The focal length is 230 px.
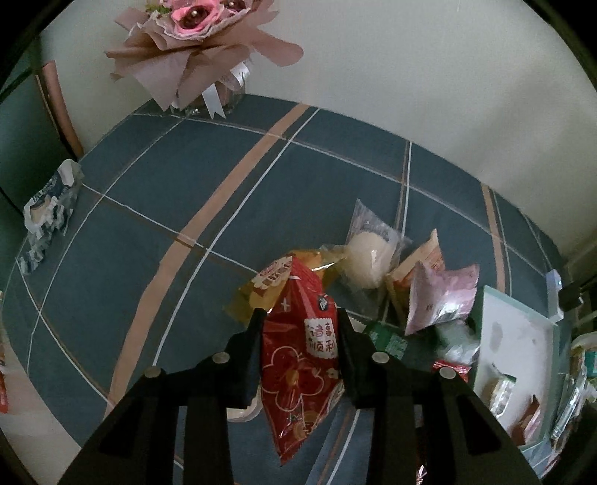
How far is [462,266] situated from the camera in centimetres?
26.0

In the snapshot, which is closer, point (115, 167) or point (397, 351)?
point (397, 351)

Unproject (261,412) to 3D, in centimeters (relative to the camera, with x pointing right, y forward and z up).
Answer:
(-3.2, 16.8, -13.9)

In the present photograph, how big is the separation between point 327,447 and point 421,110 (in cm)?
53.3

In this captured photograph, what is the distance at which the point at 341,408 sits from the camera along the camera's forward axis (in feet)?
0.573

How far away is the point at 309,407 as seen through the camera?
84mm

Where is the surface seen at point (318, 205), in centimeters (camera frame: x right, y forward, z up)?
(2.7, 27.9, 6.3)

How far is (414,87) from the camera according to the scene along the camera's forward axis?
0.298 metres

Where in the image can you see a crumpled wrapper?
(49, 205)

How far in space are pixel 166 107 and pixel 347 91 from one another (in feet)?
1.089

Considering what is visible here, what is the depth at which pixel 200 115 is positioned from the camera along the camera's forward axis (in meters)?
0.365

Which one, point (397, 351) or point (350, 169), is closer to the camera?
point (397, 351)

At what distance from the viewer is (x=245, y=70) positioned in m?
0.258

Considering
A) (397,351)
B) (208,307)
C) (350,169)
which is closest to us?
(397,351)

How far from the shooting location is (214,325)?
201 millimetres

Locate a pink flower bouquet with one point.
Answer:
[194, 49]

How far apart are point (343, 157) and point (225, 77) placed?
0.229 meters

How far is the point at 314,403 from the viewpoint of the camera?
0.276ft

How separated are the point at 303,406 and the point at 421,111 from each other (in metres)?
0.487
